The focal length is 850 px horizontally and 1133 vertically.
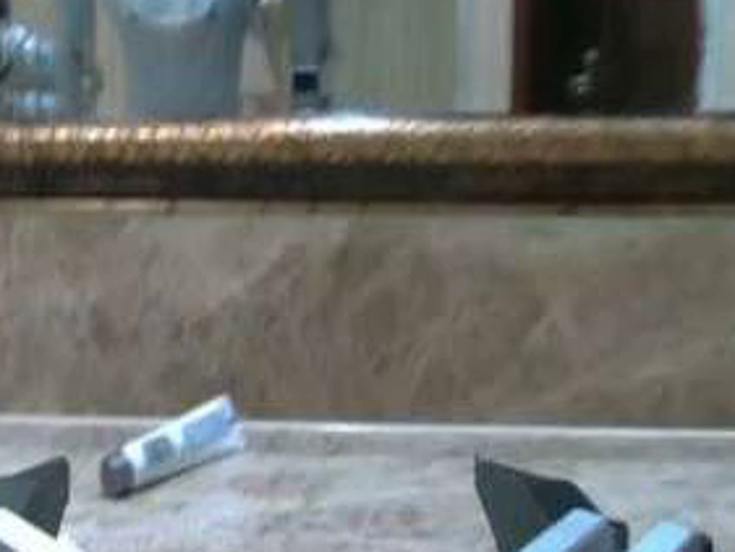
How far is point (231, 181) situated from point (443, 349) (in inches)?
7.34

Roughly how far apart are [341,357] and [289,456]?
0.078m

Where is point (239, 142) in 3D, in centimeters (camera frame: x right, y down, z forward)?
(-9.5, -7.3, 61.8)

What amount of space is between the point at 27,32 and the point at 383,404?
933 mm

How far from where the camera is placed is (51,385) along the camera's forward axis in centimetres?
64.6

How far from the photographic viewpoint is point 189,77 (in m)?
1.439

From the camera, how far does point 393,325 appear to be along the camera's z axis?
0.662 metres

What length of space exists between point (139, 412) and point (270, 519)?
172 mm

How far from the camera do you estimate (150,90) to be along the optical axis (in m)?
1.443

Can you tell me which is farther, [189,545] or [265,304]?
[265,304]

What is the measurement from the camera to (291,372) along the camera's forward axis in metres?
0.660

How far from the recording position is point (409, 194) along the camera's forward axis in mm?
650

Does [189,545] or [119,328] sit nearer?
[189,545]

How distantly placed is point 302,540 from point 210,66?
1.046 meters

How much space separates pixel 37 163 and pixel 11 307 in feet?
0.295

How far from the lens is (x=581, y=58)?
1.771 m

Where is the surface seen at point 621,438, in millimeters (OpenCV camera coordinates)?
(181, 88, 669)

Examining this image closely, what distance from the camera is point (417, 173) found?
64.4 cm

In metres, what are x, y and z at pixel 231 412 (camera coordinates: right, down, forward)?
(-0.101, 0.075, 0.625)

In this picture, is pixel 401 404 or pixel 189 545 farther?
pixel 401 404

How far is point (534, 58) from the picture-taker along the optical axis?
1.773 m
